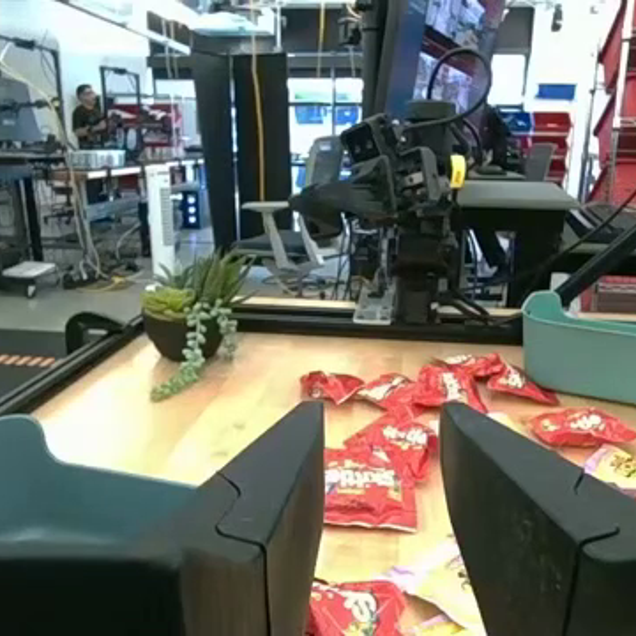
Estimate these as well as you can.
To center the candy @ <575, 426> on the gripper's axis, what sideways and vertical motion is required, in millimeters? No need to be exact. Say it as you would aloud.
Answer: One hundred ninety-two millimetres to the right, then one hundred ninety-nine millimetres down
Let me know the depth of the red packet @ <370, 492>. I need it in millimeters. No need to be exact. Say it as you would aloud.
Answer: Three hundred ninety-five millimetres
How much does the wrist need to advance for the fingertips to be even with the candy @ <575, 426>, in millimeters? No need to be exact. Say it as you would aloud.
Answer: Three hundred forty-three millimetres
The red packet @ <370, 492>: does the gripper go up or down in its camera picture to point straight at it?
Answer: Down
